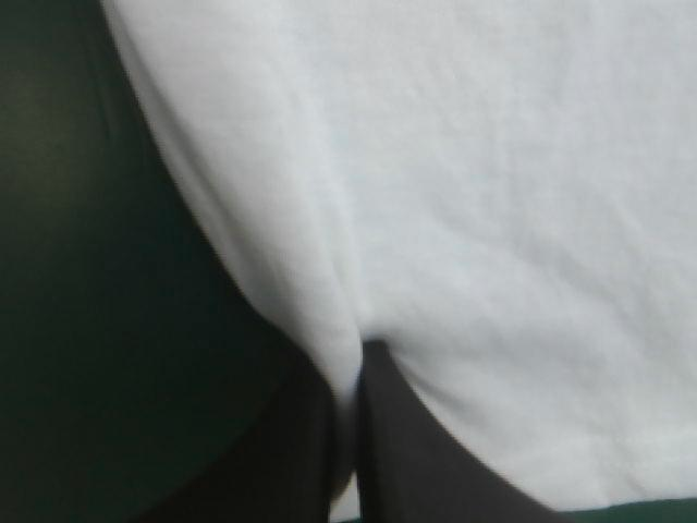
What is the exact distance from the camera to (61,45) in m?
0.094

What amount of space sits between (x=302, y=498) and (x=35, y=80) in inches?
3.28

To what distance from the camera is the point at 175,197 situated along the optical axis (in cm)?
10.5

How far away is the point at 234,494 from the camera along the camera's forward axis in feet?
0.208

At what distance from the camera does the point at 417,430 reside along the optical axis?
8.0 cm

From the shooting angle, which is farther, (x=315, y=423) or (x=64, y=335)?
(x=64, y=335)

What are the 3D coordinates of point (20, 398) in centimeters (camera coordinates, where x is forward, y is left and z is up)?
(12.2, 7.3, -3.7)

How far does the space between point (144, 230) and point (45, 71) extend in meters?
0.033

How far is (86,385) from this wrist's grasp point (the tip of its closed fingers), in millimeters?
59

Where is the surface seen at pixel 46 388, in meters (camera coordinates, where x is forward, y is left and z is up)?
(0.122, 0.066, -0.034)

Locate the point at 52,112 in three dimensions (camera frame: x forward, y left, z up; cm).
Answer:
(9.8, 5.3, 2.2)

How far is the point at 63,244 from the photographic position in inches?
4.27

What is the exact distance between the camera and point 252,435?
0.258 ft

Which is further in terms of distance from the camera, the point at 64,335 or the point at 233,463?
the point at 64,335

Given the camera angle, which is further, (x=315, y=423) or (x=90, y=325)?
(x=90, y=325)

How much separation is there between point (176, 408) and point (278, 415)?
0.051 m

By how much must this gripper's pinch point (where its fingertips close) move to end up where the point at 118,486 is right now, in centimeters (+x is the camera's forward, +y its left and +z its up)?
(1.3, 5.7, -3.0)

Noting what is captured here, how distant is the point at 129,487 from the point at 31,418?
0.094 feet

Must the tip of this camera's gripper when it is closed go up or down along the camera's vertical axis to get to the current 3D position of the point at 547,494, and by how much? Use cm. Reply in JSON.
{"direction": "down", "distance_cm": 3.2}

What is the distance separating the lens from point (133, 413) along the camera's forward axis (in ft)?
0.410

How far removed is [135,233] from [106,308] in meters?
0.019

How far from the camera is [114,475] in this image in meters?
0.131

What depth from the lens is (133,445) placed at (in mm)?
128
